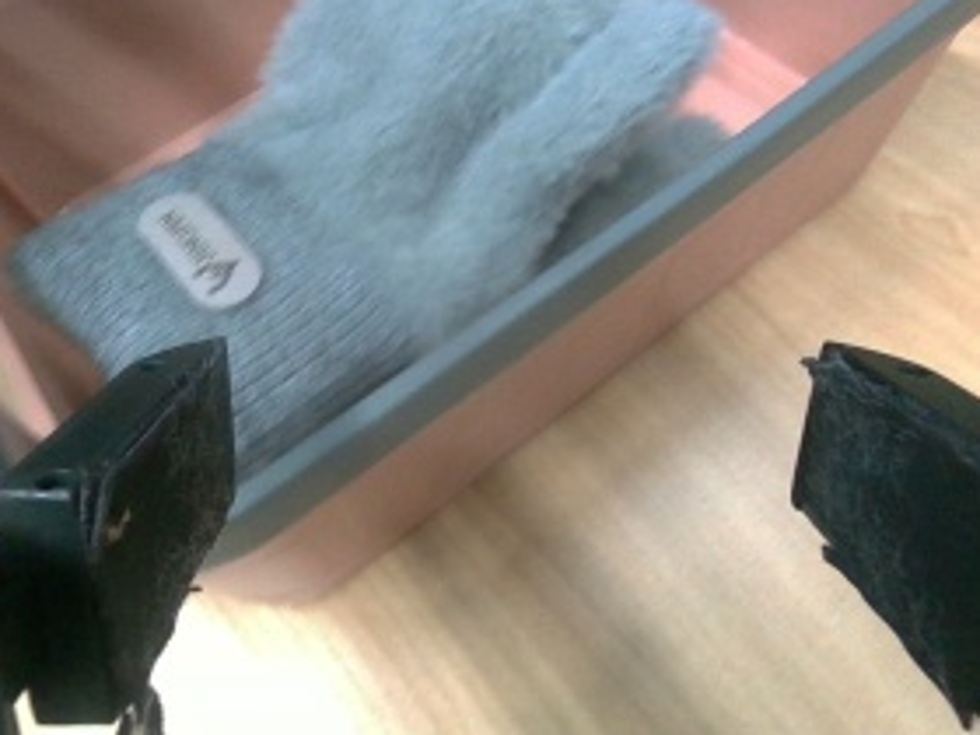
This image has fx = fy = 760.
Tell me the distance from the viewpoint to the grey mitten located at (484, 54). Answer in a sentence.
The camera sees the grey mitten located at (484, 54) at a depth of 18.6 cm.
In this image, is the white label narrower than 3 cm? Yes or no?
Yes
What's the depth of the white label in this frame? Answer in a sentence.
The camera's distance to the white label comes out to 16.9 cm.
